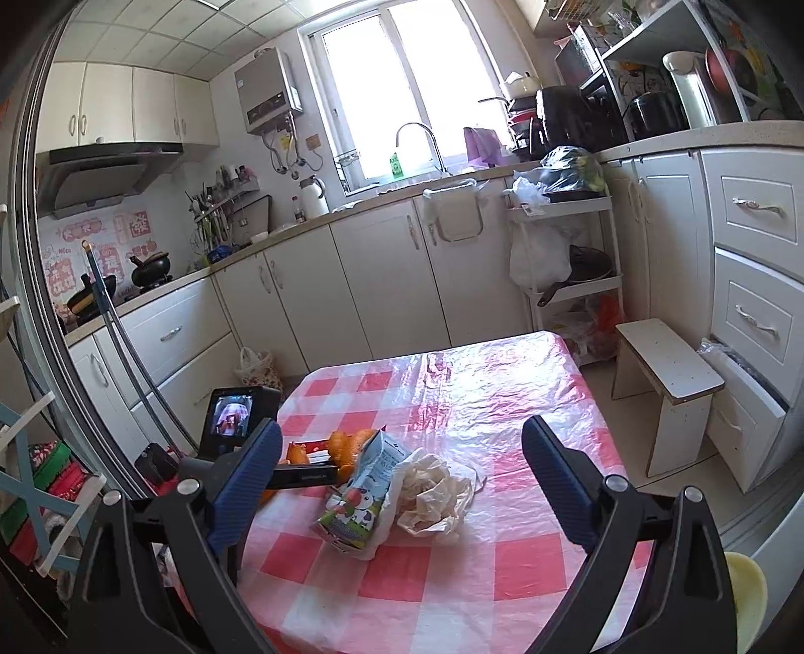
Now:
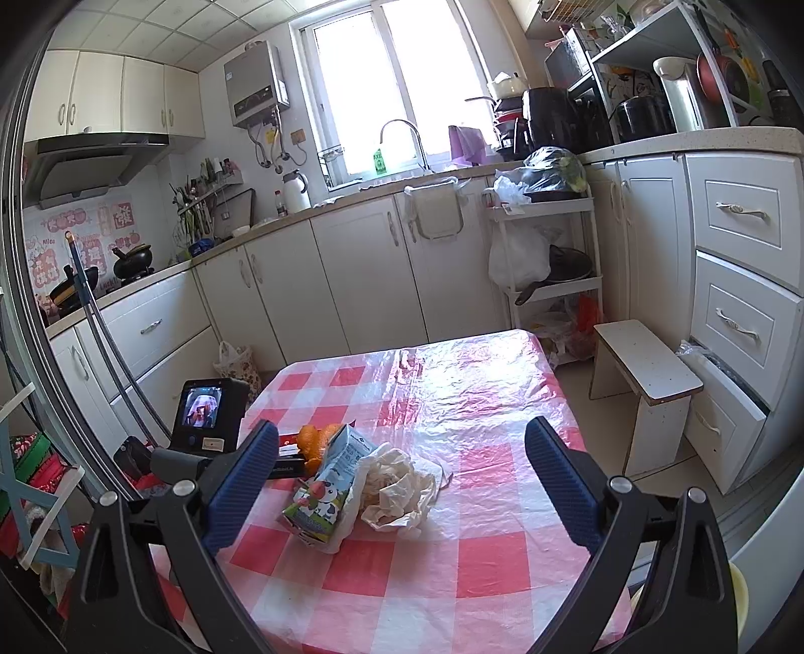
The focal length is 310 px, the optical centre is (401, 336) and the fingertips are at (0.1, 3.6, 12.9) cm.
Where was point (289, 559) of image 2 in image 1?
[322, 566]
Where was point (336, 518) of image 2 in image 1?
[373, 525]
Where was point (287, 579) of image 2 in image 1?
[321, 586]
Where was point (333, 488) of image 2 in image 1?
[369, 494]
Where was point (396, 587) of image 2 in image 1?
[434, 592]
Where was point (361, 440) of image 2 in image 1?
[395, 446]
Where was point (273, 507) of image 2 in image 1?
[304, 514]
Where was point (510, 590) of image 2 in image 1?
[547, 591]
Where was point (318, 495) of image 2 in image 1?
[354, 502]
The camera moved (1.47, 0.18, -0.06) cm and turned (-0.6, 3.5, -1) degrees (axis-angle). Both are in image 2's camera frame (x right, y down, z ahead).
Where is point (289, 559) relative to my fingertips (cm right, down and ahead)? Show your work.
Match in image 1: (322, 566)
Lens distortion: too large to triangulate
Depth by eye: about 21.8 cm
Right of the camera: about -10.4 cm
Down from the camera: about 20.7 cm
From the fingertips = (right, down, depth) - fingertips = (-10.4, 20.7, 21.8) - (0.1, 3.6, 12.9) = (-10.5, 17.1, 8.9) cm
Between the fingers? no
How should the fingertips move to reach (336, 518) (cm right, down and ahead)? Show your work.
Match in image 1: (373, 525)
Lens distortion: too large to triangulate
Depth by eye: about 23.3 cm
Right of the camera: about -5.7 cm
Down from the camera: about 16.0 cm
From the fingertips = (right, down, depth) - fingertips = (-5.7, 16.0, 23.3) - (0.1, 3.6, 12.9) = (-5.8, 12.4, 10.4) cm
Between the fingers? no
